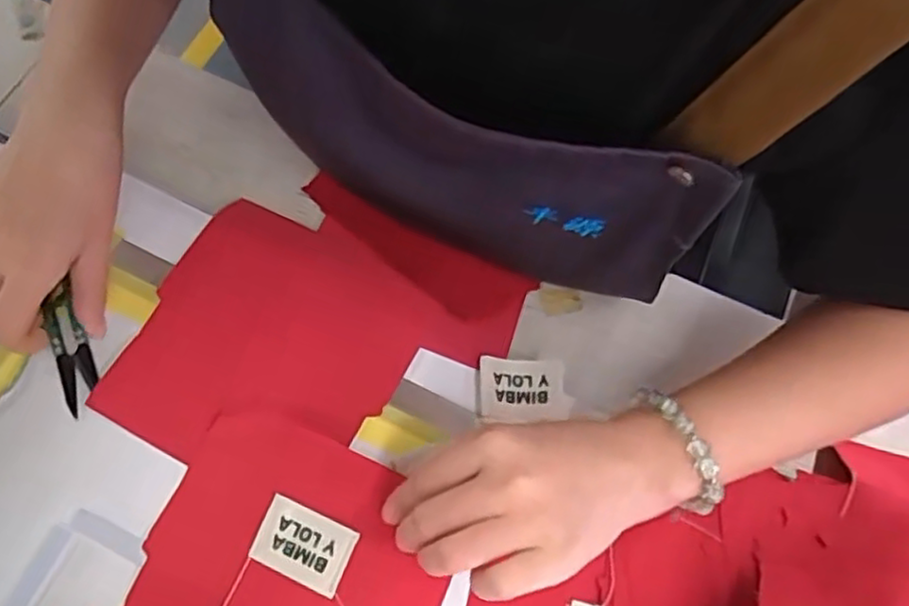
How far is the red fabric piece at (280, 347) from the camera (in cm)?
41.0
